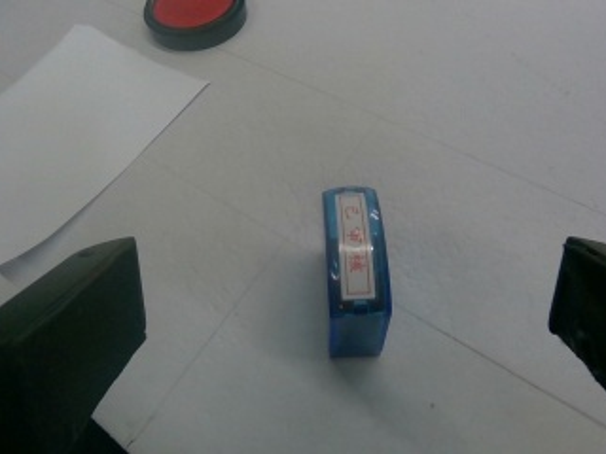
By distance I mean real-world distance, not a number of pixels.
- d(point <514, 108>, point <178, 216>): 19.2 cm.
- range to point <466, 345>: 16.9 cm.
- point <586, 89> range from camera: 23.0 cm.
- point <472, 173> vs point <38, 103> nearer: Point <472, 173>.
